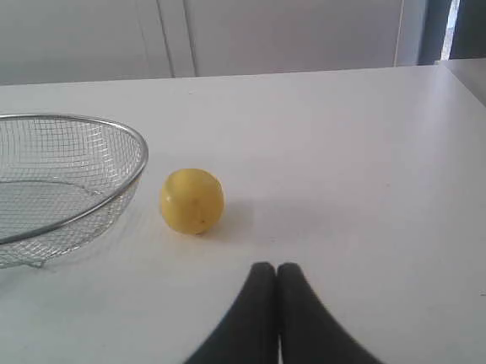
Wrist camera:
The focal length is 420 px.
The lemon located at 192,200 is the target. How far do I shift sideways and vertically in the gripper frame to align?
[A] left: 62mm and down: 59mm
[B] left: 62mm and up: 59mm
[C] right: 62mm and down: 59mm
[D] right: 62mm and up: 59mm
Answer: A
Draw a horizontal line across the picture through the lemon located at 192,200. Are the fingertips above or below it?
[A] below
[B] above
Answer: A
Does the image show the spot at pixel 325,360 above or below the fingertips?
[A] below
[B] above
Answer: A
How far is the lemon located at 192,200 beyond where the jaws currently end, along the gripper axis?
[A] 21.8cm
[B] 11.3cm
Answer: A
